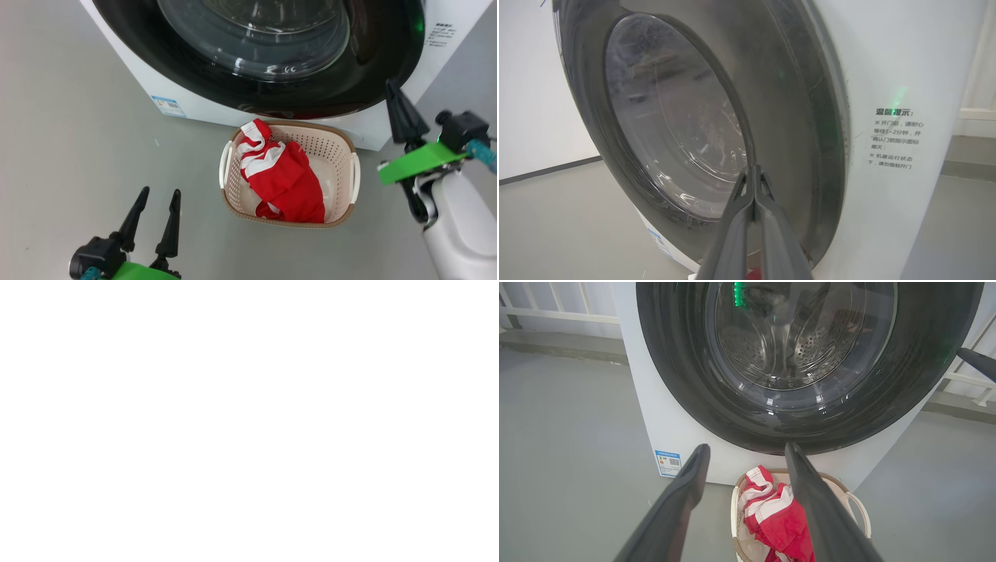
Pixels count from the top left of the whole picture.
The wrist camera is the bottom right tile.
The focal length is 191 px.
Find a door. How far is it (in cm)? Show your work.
Position in the image: (674, 359)
Endpoints: (657, 368), (947, 368)
Span in the image = 947 − 657 = 290 px
Physical span ≈ 46.7 cm
Distance from the camera = focal length × physical span / span in the image = 191 × 46.7 / 290 = 30.8 cm
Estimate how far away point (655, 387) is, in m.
0.396
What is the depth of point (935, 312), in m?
0.249
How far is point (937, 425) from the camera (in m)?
1.043
